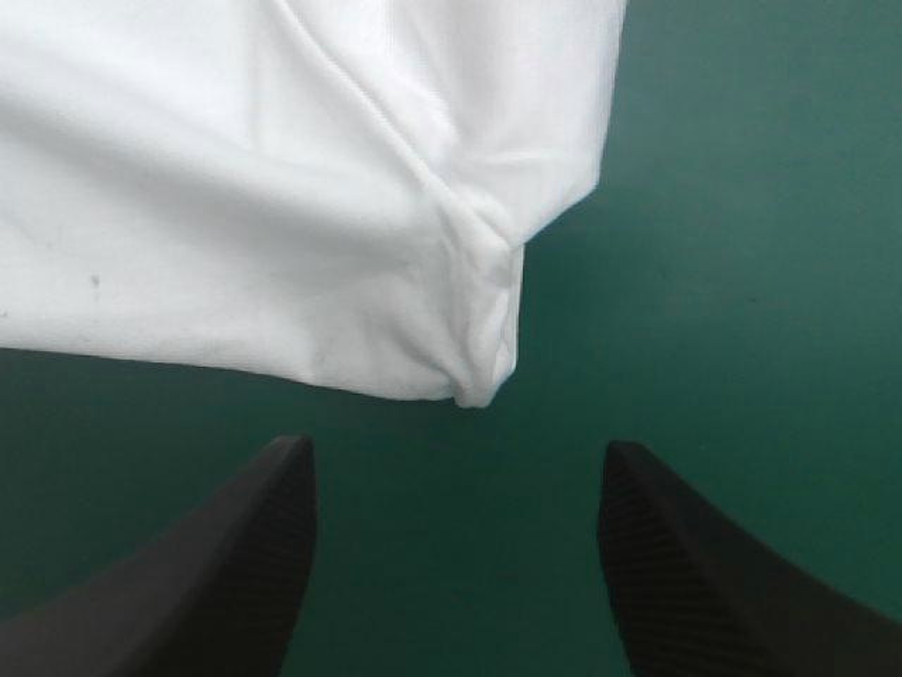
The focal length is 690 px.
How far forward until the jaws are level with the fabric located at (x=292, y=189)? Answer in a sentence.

Projected onto the approach axis, the distance from the fingertips to the fabric located at (x=292, y=189) comes to 0.082 metres.

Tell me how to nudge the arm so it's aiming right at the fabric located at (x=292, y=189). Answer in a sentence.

To line the gripper up with the fabric located at (x=292, y=189), it should move 0.044 metres to the left and 0.036 metres up.

